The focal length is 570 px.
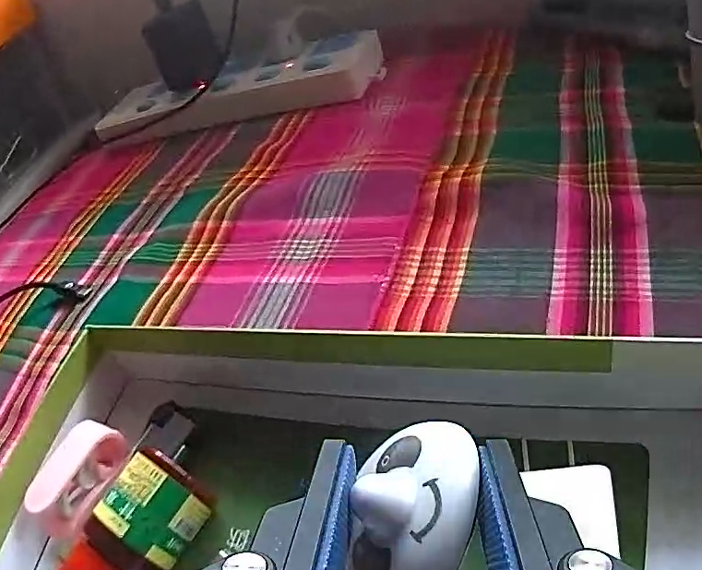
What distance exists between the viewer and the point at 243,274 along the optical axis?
0.891 ft

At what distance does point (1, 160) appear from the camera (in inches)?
20.86

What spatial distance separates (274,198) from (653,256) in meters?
0.196

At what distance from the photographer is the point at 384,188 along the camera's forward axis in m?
0.283

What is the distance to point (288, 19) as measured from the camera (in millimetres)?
416

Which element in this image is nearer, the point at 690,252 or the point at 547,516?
the point at 547,516

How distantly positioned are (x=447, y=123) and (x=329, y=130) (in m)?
0.079

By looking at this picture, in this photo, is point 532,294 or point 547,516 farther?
point 532,294

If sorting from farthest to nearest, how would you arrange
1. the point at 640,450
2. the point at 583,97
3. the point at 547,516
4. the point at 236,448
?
the point at 583,97 → the point at 236,448 → the point at 640,450 → the point at 547,516

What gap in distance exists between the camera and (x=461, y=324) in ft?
0.688

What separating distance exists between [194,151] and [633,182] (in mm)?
302

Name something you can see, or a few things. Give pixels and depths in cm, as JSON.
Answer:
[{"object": "plaid cover", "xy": [505, 214], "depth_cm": 24.6}, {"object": "box", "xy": [412, 348], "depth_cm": 16.6}, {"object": "power strip", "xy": [246, 89], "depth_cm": 39.9}]

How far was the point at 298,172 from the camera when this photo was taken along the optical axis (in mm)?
325

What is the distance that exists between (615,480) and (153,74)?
562 millimetres

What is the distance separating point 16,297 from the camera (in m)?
0.342

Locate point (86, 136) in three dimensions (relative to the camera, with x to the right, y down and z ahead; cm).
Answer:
(-28.2, -15.9, 54.2)

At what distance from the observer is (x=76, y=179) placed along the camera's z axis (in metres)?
0.461

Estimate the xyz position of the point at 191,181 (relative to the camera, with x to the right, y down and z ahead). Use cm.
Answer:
(-10.8, -7.0, 36.7)
